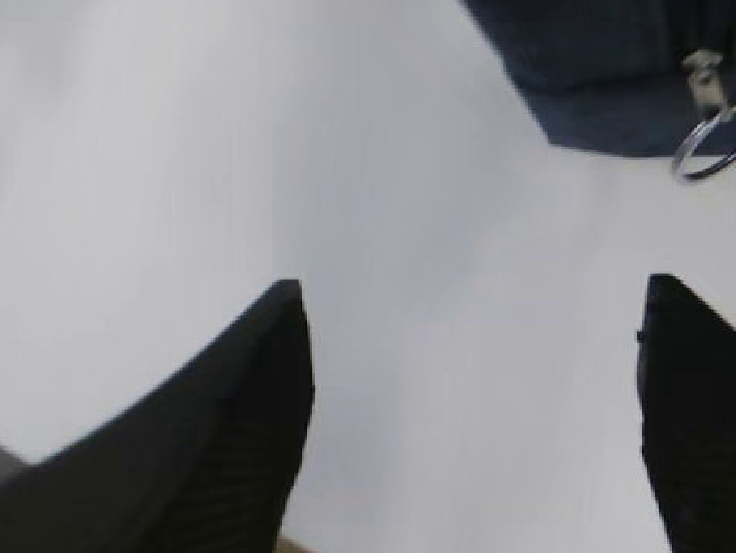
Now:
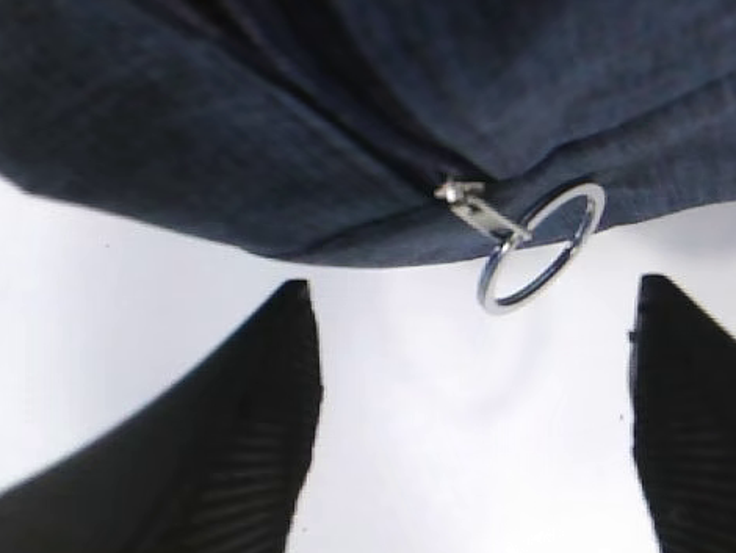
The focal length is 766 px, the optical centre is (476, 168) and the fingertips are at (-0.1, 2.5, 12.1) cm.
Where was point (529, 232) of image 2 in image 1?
[730, 114]
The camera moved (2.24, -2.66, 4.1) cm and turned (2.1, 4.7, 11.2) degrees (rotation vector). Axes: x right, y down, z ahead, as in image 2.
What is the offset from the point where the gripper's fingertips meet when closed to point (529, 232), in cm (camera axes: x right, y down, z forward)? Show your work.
Match in image 1: (730, 114)
Lens distortion: small
With the camera's turn undone = (730, 114) rotated by (-2.1, -4.7, -11.2) degrees = (650, 102)
Parallax in y = 102 - 232 = -130 px
Pixels from centre = 102 - 168 = -66 px
Depth = (focal length * move down - pixels from centre * move ahead) / parallax = (766 * (-2.66) - (-66) * 4.1) / (-130) = (-2037.56 - (-270.6)) / (-130) = -1766.96 / (-130) = 13.6 cm
Right of the camera = (x - centre x) * depth / focal length = (529 - 476) * 13.6 / 766 = 0.9 cm
Down from the camera = (y - centre y) * depth / focal length = (232 - 168) * 13.6 / 766 = 1.1 cm
From the fingertips = (right, down, depth) - fingertips = (0.9, 1.1, 13.6) - (-0.1, 2.5, 12.1) = (1.0, -1.4, 1.5) cm
Between the fingers? no
